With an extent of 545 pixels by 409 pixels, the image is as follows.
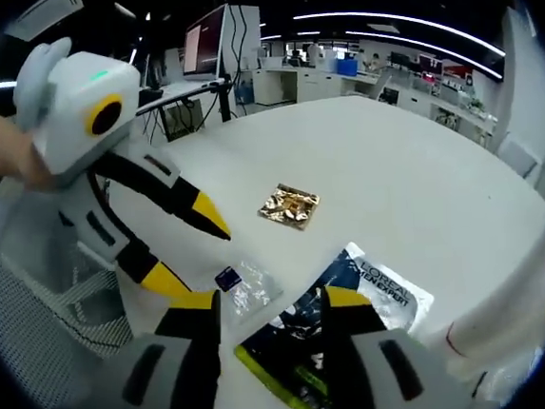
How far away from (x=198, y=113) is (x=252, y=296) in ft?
6.699

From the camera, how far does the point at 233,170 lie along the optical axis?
339 millimetres

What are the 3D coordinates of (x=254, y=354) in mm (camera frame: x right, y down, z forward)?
(-14, 120, 127)

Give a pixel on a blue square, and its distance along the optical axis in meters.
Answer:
(226,279), 0.183 meters

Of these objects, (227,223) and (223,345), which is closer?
(223,345)

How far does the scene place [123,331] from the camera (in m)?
0.128

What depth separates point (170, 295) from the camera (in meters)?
0.111

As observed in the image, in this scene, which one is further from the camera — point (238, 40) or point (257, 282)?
point (238, 40)

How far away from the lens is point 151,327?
13.8 cm

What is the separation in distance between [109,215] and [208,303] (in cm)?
8.7

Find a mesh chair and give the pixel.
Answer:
(53, 298)

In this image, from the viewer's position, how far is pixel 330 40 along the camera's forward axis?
13.221 feet

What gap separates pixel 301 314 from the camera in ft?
0.497

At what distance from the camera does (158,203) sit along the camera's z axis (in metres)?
0.150

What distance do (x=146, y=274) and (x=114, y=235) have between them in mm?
33

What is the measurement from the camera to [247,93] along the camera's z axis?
3.515 meters

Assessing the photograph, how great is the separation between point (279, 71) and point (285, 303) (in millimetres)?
3986

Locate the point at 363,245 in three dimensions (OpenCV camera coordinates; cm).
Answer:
(10.3, 4.7, 20.5)
